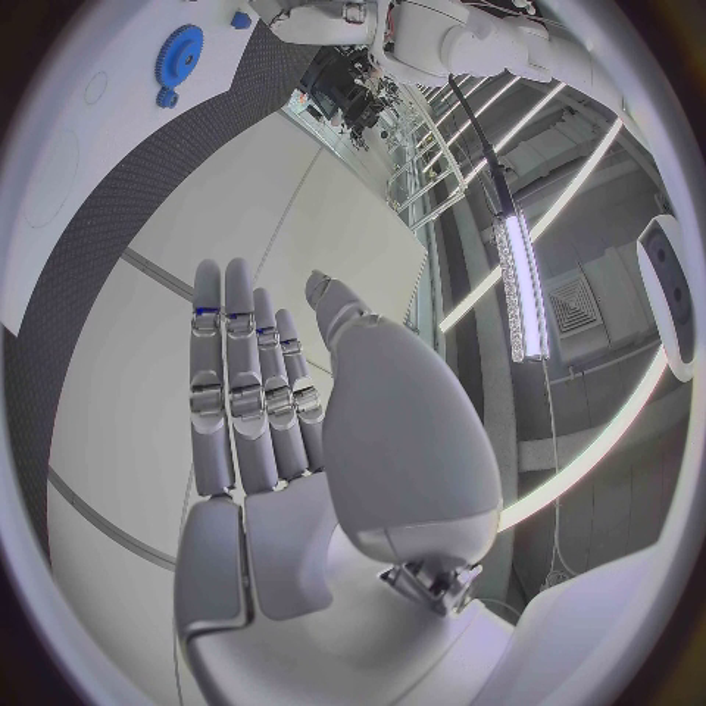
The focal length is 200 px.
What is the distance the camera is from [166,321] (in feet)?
2.454

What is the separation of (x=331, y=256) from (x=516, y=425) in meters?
2.045

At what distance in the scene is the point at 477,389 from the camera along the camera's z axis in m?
1.953

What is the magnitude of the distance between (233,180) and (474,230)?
10.281ft

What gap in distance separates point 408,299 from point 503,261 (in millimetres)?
974

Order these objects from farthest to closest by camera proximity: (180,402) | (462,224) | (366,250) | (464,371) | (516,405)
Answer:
(462,224)
(464,371)
(516,405)
(366,250)
(180,402)

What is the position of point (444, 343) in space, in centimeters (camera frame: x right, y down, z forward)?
(122.1, -9.2, 227.0)

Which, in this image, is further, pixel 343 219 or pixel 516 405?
pixel 516 405

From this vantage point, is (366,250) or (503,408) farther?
(503,408)

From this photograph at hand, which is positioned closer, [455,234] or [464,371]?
[464,371]

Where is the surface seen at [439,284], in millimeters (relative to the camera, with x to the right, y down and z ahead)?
(1319, -772, 2570)

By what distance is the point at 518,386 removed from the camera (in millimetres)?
1579

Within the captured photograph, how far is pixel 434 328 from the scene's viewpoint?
8.093ft

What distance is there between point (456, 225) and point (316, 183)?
2720 millimetres

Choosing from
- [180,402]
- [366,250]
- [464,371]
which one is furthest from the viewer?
[464,371]

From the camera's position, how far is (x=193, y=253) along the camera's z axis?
803 millimetres

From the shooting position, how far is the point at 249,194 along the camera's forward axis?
0.875 m

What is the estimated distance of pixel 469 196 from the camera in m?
2.574

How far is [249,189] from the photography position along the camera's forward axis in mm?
868

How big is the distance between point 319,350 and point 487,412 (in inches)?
72.30

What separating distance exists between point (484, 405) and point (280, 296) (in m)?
2.138

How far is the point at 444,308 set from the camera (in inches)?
98.54

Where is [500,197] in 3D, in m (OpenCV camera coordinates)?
(0.491, -0.394, 0.441)
